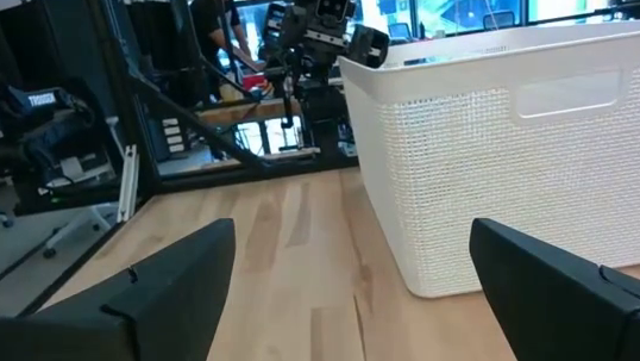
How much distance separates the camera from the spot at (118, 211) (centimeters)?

68.4cm

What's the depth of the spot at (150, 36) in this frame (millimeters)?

2526mm

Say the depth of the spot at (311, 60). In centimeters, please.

57.1cm

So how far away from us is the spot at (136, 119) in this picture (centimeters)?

69.8cm

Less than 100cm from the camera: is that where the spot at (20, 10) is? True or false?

false

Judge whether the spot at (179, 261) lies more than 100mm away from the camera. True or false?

false

